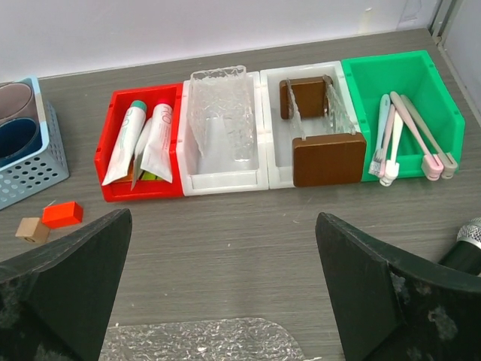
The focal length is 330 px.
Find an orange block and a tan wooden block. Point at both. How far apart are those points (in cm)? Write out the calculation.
Orange block: pixel (62, 214), depth ≈ 48.3 cm
Tan wooden block: pixel (34, 231), depth ≈ 47.0 cm
Gap in the image plane ≈ 4.2 cm
Depth gap = 48.3 - 47.0 = 1.3 cm
Straight-line distance = √(gap in the image plane² + depth gap²) = √(4.2² + 1.3²) = 4.4 cm
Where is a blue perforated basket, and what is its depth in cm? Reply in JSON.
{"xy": [1, 186], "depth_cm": 49.6}
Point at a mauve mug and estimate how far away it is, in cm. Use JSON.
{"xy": [9, 101], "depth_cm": 55.9}
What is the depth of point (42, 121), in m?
0.51
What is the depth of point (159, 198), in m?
0.50
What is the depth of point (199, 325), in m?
0.39
